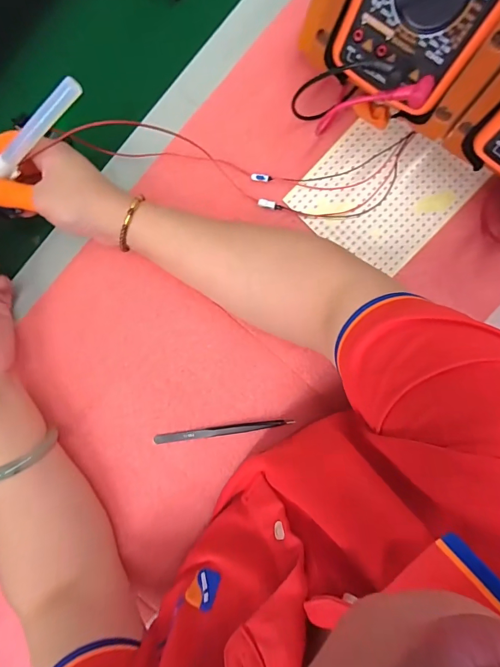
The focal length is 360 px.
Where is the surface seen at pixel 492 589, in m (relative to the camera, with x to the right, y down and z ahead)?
(0.088, 0.093, 0.130)

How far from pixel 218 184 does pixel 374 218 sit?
0.150 meters

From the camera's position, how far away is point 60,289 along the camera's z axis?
1.116 feet

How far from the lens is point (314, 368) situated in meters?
0.345

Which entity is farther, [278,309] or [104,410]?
[104,410]

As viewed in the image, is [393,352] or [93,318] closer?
[393,352]

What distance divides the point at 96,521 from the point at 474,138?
17.86 inches

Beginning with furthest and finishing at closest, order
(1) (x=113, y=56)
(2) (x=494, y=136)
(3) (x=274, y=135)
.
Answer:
(1) (x=113, y=56) > (3) (x=274, y=135) > (2) (x=494, y=136)

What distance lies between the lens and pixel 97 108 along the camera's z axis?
418 mm

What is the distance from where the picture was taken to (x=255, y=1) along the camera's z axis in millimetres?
330

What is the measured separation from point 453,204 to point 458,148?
0.216 feet

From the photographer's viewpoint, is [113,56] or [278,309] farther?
[113,56]

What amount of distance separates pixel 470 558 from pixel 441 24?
0.294 m

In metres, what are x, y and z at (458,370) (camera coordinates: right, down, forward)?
(0.107, 0.019, 0.185)

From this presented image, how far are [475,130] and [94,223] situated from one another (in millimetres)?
300

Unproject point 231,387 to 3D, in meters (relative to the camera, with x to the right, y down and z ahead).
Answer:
(-0.018, 0.052, 0.346)

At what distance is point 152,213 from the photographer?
11.17 inches

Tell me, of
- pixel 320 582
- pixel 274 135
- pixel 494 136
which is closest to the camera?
pixel 320 582

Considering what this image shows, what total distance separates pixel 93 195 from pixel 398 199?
0.878 feet

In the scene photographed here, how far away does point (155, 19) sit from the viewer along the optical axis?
0.396 meters

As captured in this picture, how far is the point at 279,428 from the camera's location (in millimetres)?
340

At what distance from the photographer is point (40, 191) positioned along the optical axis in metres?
0.276

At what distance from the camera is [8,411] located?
0.306 m
